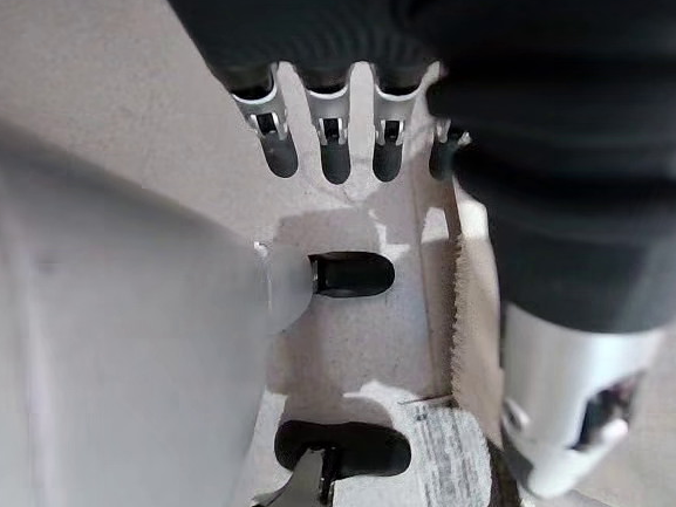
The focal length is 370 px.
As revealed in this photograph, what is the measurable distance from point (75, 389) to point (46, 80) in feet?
2.447

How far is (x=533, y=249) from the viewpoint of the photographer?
0.066m

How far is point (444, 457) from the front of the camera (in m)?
0.541

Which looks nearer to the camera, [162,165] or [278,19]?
[278,19]

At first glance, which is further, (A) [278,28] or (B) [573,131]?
(A) [278,28]

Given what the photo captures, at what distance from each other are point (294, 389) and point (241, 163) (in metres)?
0.370

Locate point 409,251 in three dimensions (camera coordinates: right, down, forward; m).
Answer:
(0.113, -0.003, 0.577)

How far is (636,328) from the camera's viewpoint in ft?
0.209

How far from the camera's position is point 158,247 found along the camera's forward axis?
5.13 inches

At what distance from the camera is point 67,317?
94 mm

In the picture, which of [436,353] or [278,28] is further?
[436,353]

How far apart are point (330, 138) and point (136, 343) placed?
12.4 centimetres

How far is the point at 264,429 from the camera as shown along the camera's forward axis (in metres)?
0.567

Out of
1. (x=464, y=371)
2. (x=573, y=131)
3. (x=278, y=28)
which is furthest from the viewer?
(x=464, y=371)

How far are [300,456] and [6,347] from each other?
0.497 metres

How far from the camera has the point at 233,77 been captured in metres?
0.106

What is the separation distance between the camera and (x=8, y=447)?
7.9 cm

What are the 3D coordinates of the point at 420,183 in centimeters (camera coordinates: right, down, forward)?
(13.1, -11.2, 58.8)

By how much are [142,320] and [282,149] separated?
9.4cm

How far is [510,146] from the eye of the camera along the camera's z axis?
61 millimetres

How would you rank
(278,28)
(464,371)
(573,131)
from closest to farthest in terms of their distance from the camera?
(573,131), (278,28), (464,371)

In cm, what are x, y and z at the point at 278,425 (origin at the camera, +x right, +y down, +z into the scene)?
(-9.4, 27.0, 56.6)

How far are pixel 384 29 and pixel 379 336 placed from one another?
532 mm
